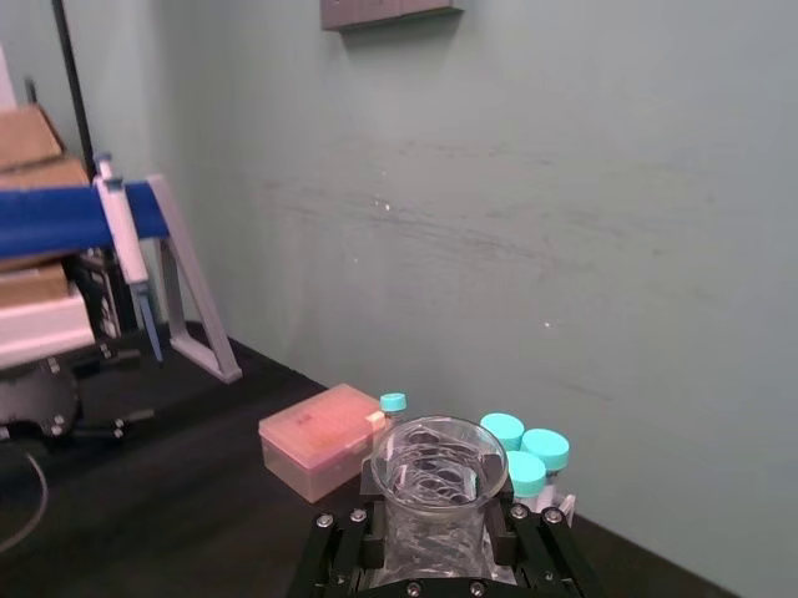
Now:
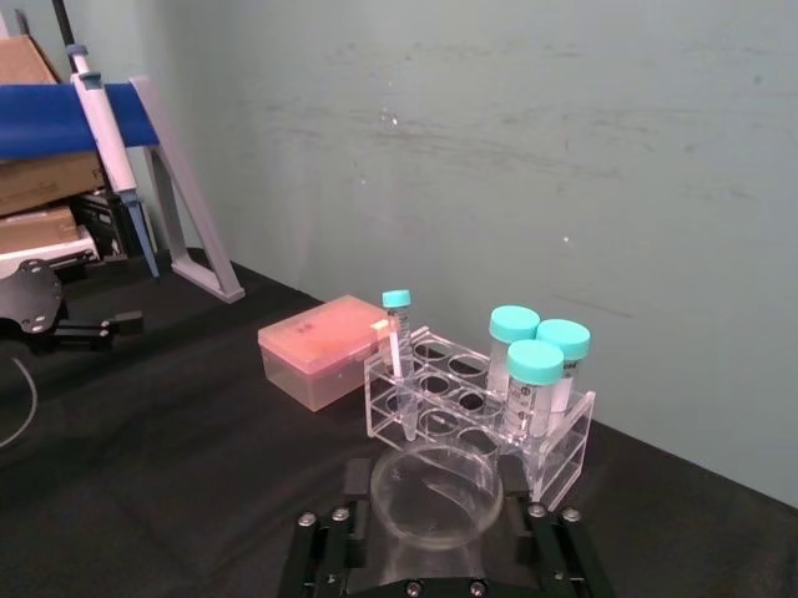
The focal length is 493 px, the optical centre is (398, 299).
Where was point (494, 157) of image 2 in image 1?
[479, 252]
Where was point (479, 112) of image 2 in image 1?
[473, 209]
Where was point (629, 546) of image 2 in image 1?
out of view
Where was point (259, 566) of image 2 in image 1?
out of view
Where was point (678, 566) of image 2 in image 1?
out of view
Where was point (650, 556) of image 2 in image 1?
out of view
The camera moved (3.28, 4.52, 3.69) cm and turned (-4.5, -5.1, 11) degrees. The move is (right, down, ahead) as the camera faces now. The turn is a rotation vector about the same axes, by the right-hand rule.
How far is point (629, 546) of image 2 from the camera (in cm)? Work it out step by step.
Match in image 1: out of view, so can't triangulate
Depth by eye ≈ 32.0 cm
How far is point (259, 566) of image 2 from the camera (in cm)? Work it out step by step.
Match in image 1: out of view, so can't triangulate
Depth by eye ≈ 31.1 cm
